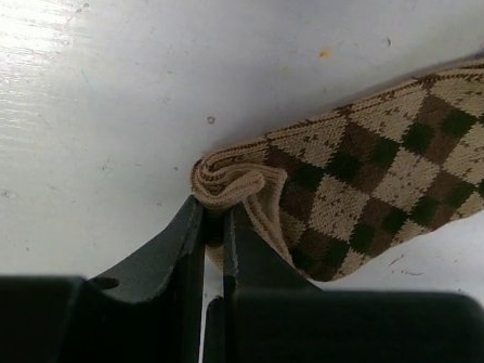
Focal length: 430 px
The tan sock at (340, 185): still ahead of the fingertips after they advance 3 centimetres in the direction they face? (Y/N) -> N
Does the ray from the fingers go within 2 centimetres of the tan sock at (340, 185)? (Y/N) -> N
